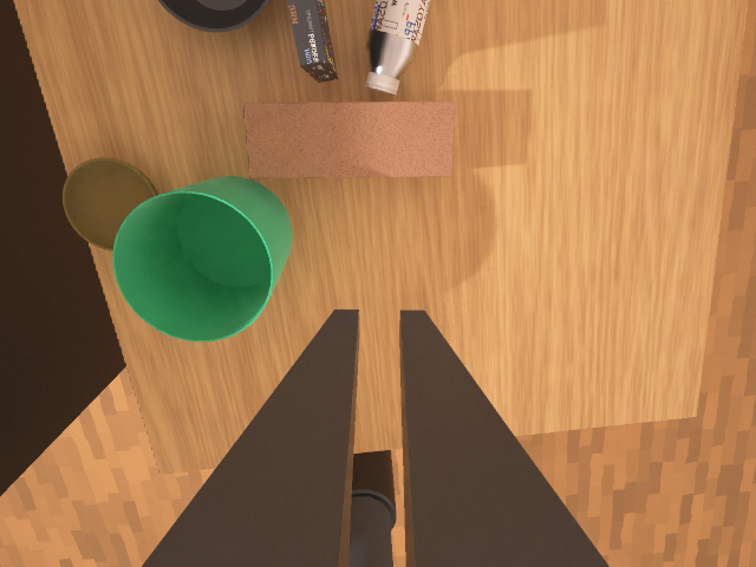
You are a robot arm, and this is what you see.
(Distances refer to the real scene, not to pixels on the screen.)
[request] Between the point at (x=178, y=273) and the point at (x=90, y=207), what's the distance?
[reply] 11.9 centimeters
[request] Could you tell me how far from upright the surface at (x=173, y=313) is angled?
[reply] 1 deg
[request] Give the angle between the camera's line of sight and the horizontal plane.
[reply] 71 deg
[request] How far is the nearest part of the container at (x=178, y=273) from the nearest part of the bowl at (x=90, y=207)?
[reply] 1.1 centimeters
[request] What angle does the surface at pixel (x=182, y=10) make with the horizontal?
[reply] 56 deg
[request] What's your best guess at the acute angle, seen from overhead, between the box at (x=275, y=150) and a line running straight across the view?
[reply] 0 deg
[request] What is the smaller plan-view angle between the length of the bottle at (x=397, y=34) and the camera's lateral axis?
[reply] 75 deg
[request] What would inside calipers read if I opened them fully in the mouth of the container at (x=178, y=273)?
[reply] 12.5 centimeters
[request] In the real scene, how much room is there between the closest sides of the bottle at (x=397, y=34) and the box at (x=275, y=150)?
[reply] 0.6 centimeters
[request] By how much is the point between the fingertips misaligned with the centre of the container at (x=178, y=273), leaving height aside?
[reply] 15.6 centimeters
